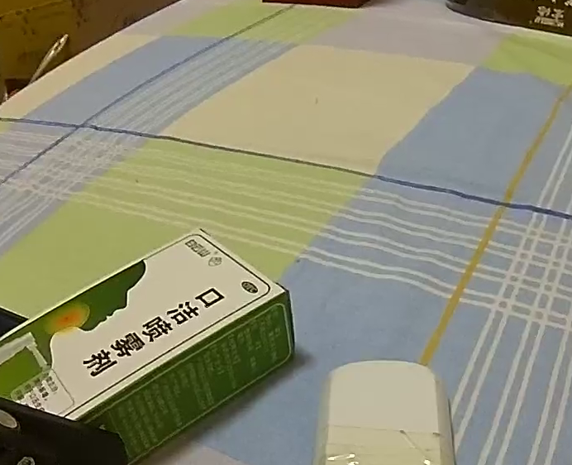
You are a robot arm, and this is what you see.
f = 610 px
1. What is the depth value of pixel (503, 208), in cm?
roughly 27 cm
2. Which object has the greater depth, pixel (216, 89) or pixel (543, 330)?
pixel (216, 89)
3. From where this photo was taken, how far away is pixel (536, 396), in cm?
roughly 18 cm
4. whats closer to the camera pixel (326, 133) or pixel (297, 323)
pixel (297, 323)
5. How far does the camera sit from pixel (419, 58), in cm?
roughly 44 cm
